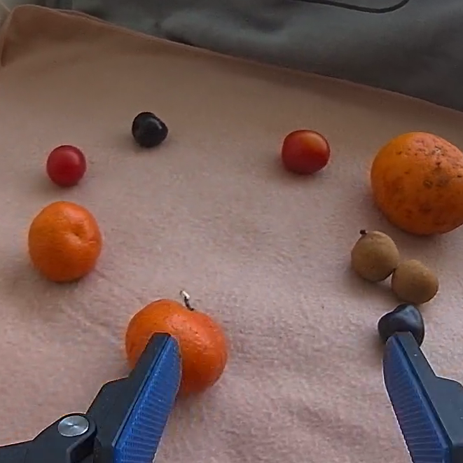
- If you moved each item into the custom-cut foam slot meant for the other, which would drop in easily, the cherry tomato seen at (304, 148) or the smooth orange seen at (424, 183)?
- the cherry tomato
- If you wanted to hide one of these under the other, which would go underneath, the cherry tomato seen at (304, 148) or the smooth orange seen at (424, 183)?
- the cherry tomato
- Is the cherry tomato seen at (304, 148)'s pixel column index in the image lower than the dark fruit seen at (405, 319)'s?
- yes
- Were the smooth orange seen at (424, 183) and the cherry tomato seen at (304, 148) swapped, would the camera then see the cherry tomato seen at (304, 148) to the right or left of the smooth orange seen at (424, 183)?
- right
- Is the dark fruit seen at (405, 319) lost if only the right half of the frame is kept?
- no
